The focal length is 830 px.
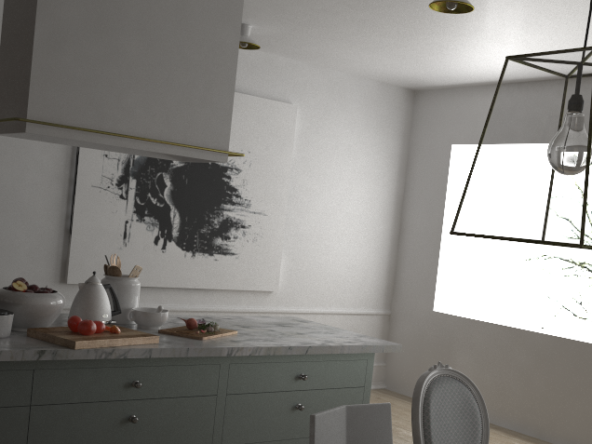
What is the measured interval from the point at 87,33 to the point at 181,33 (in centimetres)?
42

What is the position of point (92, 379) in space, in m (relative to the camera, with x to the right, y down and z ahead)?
(-0.76, 0.59, 3.08)

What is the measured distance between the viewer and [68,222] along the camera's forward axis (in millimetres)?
4924

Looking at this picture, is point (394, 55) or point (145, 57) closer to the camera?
point (145, 57)

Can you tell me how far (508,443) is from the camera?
5126 millimetres

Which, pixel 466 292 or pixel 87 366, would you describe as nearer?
pixel 87 366

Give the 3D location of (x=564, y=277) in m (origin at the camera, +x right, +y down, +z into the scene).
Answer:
(1.90, 0.39, 5.78)

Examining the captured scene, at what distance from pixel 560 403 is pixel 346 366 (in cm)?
209

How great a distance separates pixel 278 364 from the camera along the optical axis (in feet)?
11.8

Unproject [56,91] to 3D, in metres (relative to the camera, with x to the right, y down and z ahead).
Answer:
(-0.92, -0.50, 3.22)

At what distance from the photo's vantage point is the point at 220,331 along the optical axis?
3635 mm

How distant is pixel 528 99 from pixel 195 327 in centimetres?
233

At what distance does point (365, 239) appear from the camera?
6.35 meters

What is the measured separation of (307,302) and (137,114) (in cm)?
291

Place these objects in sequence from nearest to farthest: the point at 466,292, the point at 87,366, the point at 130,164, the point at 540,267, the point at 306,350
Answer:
the point at 87,366
the point at 306,350
the point at 130,164
the point at 540,267
the point at 466,292

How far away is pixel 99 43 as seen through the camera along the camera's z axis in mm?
3307

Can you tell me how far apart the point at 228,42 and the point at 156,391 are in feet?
5.03

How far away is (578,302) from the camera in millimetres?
5671

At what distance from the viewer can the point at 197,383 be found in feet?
11.0

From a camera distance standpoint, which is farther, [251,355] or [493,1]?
[493,1]

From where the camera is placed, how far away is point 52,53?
320 centimetres

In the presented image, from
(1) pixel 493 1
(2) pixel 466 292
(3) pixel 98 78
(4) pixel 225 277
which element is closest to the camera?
(3) pixel 98 78

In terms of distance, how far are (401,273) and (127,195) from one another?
2.41 m
